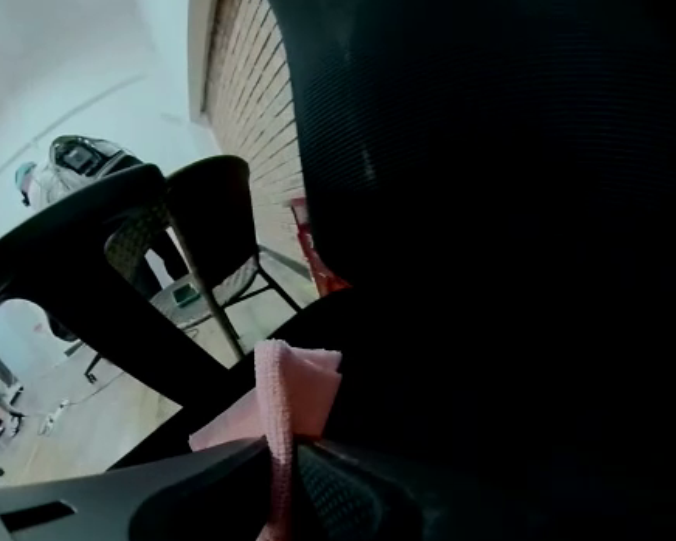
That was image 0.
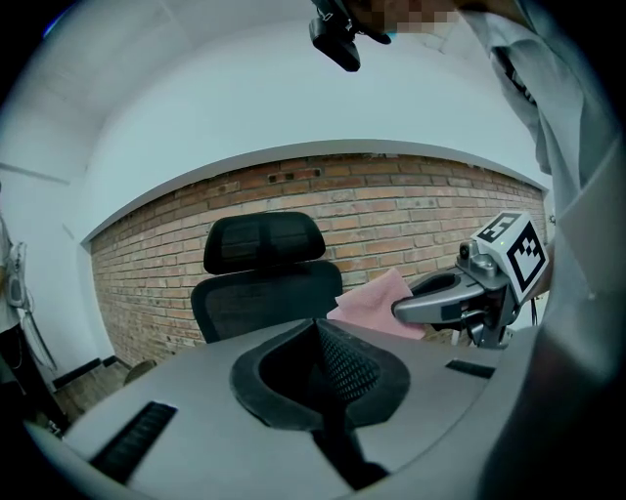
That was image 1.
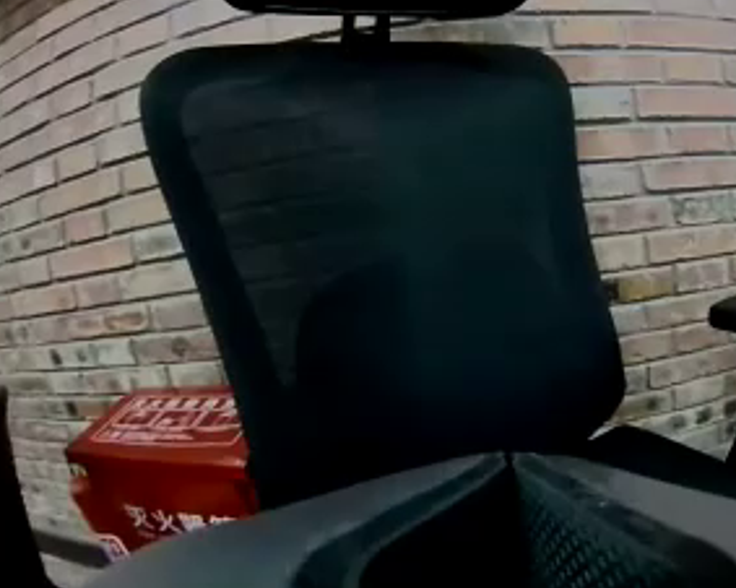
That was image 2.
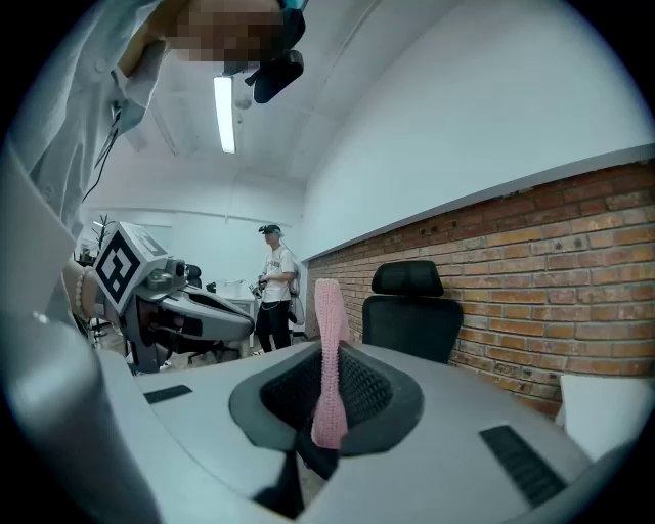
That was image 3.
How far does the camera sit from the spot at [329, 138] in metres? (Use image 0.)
Estimated at 0.191 m.
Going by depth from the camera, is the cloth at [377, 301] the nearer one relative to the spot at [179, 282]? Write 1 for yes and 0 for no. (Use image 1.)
1
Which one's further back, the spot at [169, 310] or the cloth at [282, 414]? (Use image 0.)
The spot at [169, 310].
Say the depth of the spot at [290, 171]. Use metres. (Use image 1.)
Looks like 0.615 m.
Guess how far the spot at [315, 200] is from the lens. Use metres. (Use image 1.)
It's 0.613 m away.
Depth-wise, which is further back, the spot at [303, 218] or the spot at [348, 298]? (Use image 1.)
It would be the spot at [303, 218].
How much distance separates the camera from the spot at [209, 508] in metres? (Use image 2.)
Looks like 0.543 m.
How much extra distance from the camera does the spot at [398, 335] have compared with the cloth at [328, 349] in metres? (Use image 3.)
Roughly 0.634 m farther from the camera.
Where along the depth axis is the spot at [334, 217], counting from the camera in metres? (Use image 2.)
Roughly 0.424 m.
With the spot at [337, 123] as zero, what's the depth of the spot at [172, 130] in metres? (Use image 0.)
The spot at [172, 130] is 1.606 m farther back.
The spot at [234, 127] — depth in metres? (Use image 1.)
It's roughly 0.465 m from the lens.
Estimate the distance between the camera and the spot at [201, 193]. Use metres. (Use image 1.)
0.618 m from the camera.
